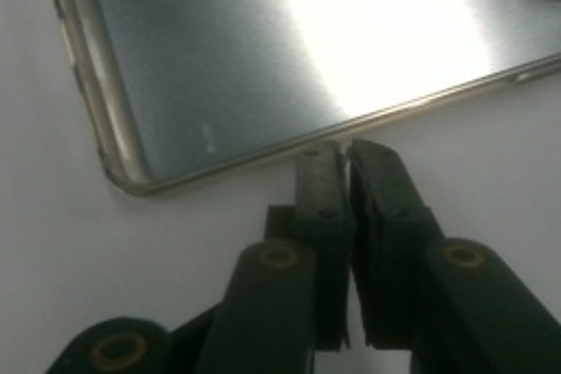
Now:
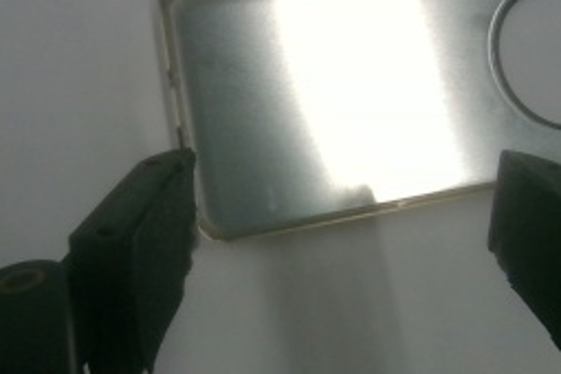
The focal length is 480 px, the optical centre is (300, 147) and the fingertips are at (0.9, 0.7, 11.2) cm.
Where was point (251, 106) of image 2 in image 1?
[174, 31]
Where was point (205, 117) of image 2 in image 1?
[114, 50]
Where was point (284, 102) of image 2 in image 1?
[215, 19]
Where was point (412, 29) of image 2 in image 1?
out of view
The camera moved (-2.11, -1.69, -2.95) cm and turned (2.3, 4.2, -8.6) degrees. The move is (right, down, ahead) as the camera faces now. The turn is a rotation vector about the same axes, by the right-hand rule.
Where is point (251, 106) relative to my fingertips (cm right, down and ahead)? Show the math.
In image 1: (174, 31)
Lens distortion: small
Without the rotation = (174, 31) rotated by (-2.3, -4.2, 8.6) degrees = (155, 29)
Disparity in x = 155 - 251 = -96 px
Pixels from centre = 155 - 300 = -145 px
Depth = (focal length × move right - pixels from centre × move ahead) / disparity = (480 × (-2.11) - (-145) × (-2.95)) / (-96) = (-1012.8 - 427.75) / (-96) = -1440.55 / (-96) = 15.0 cm
Right of the camera = (x - centre x) × depth / focal length = (251 - 300) × 15.0 / 480 = -1.5 cm
Down from the camera = (y - centre y) × depth / focal length = (106 - 147) × 15.0 / 480 = -1.3 cm
From the fingertips = (right, down, depth) - fingertips = (-1.5, -1.3, 15.0) - (0.9, 0.7, 11.2) = (-2.4, -2.0, 3.8) cm
Between the fingers? no
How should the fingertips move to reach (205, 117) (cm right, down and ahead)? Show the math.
In image 1: (114, 50)
Lens distortion: small
Without the rotation = (114, 50) rotated by (-2.3, -4.2, 8.6) degrees = (90, 37)
Disparity in x = 90 - 205 = -115 px
Pixels from centre = 90 - 300 = -210 px
Depth = (focal length × move right - pixels from centre × move ahead) / disparity = (480 × (-2.11) - (-210) × (-2.95)) / (-115) = (-1012.8 - 619.5) / (-115) = -1632.3 / (-115) = 14.2 cm
Right of the camera = (x - centre x) × depth / focal length = (205 - 300) × 14.2 / 480 = -2.8 cm
Down from the camera = (y - centre y) × depth / focal length = (117 - 147) × 14.2 / 480 = -0.9 cm
From the fingertips = (right, down, depth) - fingertips = (-2.8, -0.9, 14.2) - (0.9, 0.7, 11.2) = (-3.7, -1.6, 3.0) cm
Between the fingers? no
